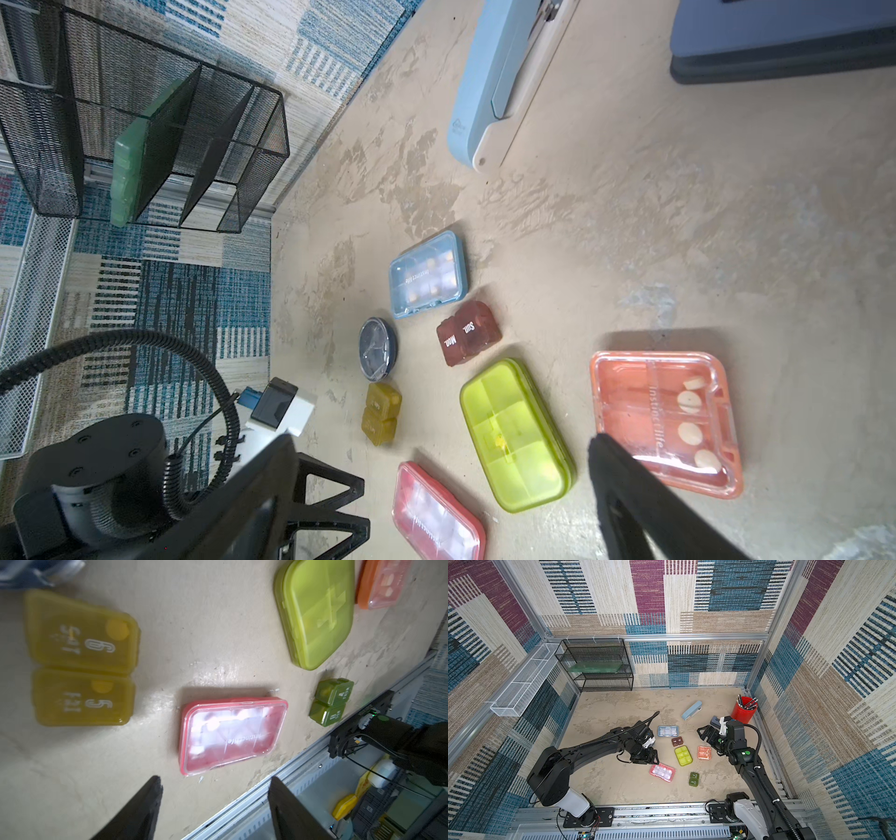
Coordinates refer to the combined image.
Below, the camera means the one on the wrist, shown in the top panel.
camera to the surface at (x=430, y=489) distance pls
325 mm
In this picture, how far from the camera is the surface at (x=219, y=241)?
795 mm
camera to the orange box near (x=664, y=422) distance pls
186 mm
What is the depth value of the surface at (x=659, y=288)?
209 mm
